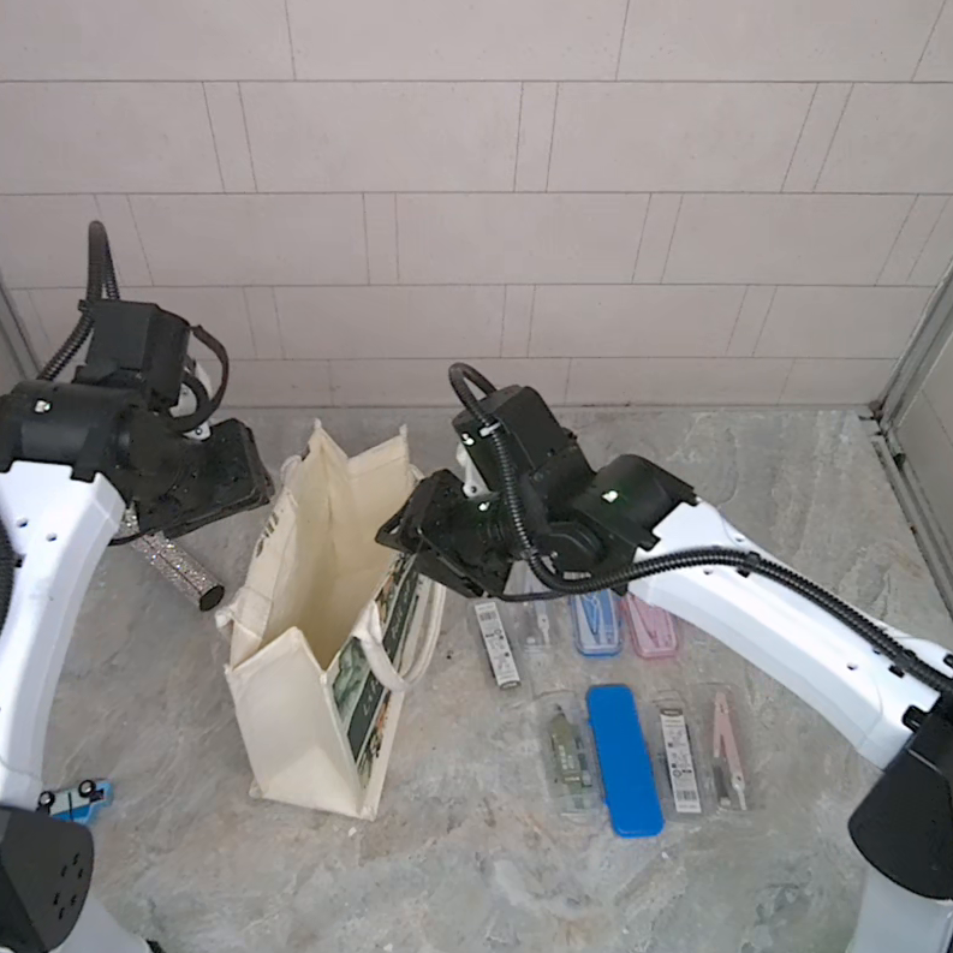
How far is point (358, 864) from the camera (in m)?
0.834
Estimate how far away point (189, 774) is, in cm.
88.7
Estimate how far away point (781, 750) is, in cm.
90.5
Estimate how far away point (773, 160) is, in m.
0.977
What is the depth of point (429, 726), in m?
0.922
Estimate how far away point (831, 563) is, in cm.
105.7
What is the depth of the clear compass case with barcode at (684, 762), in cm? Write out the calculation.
Opposite edges: (684, 706), (684, 817)
Real size: about 11.0 cm
Size in the image = 817 - 706 = 111 px
Focal length: about 890 px
Depth = focal length * real size / size in the image = 890 * 11.0 / 111 = 88.2 cm
